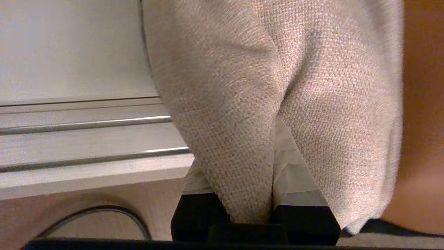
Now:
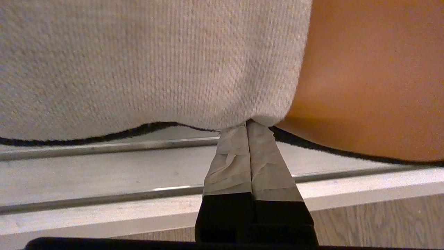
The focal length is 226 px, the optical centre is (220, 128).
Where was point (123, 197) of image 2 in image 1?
[186, 152]
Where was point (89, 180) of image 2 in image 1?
[164, 140]
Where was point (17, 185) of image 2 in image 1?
[118, 144]
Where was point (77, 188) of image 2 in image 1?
[156, 146]
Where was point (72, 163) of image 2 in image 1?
[152, 130]
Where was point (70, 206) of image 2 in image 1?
[152, 158]
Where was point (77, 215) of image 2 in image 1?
[157, 163]
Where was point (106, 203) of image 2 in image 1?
[175, 156]
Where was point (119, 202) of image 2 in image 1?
[184, 155]
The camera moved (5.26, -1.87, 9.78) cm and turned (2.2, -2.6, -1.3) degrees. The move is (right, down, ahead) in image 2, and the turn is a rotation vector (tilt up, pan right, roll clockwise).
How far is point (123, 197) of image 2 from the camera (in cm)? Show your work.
Same point in image 1: (186, 152)
Lens distortion: small
Without the rotation = (186, 152) rotated by (-2.2, 2.6, 1.3) degrees = (196, 160)
Parallax in x = 196 − 123 = 73 px
Pixels from centre = 196 − 220 = -24 px
Depth = (focal length × move right − pixels from centre × move ahead) / parallax = (226 × 5.26 − (-24) × 9.78) / 73 = (1188.76 − (-234.72)) / 73 = 1423.48 / 73 = 19.5 cm
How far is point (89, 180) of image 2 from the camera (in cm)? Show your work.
Same point in image 1: (164, 140)
Lens distortion: small
Without the rotation = (164, 140) rotated by (-2.2, 2.6, 1.3) degrees = (174, 147)
Parallax in x = 174 − 89 = 85 px
Pixels from centre = 174 − 220 = -46 px
Depth = (focal length × move right − pixels from centre × move ahead) / parallax = (226 × 5.26 − (-46) × 9.78) / 85 = (1188.76 − (-449.88)) / 85 = 1638.64 / 85 = 19.3 cm
